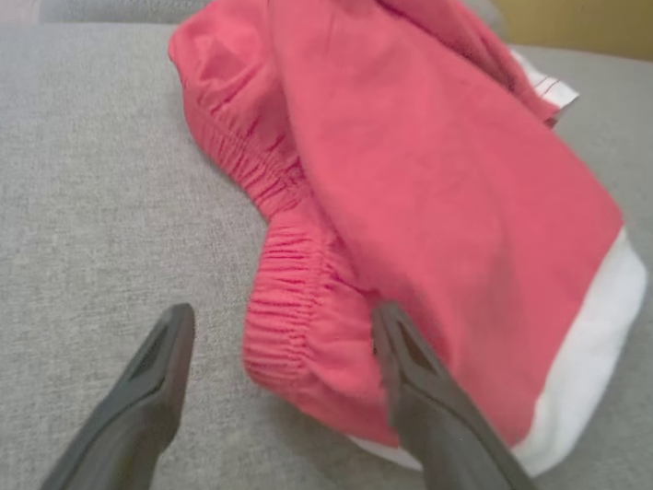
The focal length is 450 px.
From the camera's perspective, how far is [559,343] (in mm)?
135

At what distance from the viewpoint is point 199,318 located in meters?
0.137

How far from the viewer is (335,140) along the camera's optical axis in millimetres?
130

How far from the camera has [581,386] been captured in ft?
0.426

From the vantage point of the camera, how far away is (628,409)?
0.157m

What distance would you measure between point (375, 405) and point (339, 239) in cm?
4.4

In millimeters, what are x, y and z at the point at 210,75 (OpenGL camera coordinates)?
(-46, 68, -175)

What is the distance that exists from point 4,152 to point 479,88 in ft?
0.628

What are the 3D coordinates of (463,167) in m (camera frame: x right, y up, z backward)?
(0.040, 0.023, -0.138)

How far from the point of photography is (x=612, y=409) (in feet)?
0.511

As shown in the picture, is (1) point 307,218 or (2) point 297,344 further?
(1) point 307,218

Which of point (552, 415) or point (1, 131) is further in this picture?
point (1, 131)

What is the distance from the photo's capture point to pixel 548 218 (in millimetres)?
158

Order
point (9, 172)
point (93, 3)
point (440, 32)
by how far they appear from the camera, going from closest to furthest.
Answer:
point (9, 172), point (440, 32), point (93, 3)

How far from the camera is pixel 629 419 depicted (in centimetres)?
15.5

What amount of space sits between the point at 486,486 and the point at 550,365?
0.077 meters

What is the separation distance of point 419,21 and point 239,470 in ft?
0.643

